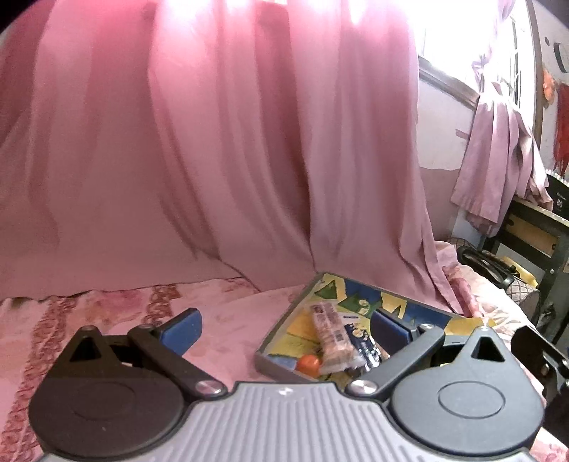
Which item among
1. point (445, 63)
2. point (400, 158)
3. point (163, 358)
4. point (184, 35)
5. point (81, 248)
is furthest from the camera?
point (445, 63)

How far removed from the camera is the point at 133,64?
14.10 inches

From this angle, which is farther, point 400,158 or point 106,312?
point 400,158

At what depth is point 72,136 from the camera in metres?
0.34

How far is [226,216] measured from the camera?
0.49m

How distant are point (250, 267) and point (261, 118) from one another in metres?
0.29

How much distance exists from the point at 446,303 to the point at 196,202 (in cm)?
55.7

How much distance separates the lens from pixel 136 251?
448 millimetres

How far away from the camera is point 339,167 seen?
1.765 feet

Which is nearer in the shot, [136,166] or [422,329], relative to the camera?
[422,329]

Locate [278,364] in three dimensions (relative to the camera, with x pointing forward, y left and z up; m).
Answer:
(0.286, 0.010, -0.136)

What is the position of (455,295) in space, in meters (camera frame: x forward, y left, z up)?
(0.496, -0.377, -0.108)

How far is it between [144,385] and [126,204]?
19.55 inches

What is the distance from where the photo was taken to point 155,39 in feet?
0.94

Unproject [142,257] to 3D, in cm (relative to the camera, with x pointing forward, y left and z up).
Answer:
(44.5, 27.2, -1.9)

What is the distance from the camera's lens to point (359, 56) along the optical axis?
45.3cm

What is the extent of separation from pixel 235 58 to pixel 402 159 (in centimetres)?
38.6

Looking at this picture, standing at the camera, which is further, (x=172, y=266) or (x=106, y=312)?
(x=172, y=266)

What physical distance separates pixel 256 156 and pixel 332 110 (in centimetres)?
17.8

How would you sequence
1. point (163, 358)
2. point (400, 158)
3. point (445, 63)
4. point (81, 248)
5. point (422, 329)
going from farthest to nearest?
point (445, 63) > point (400, 158) > point (81, 248) > point (422, 329) > point (163, 358)

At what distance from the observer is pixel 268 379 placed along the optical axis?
299 mm

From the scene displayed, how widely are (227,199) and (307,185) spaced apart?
168 millimetres

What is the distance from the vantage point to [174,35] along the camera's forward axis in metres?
0.29
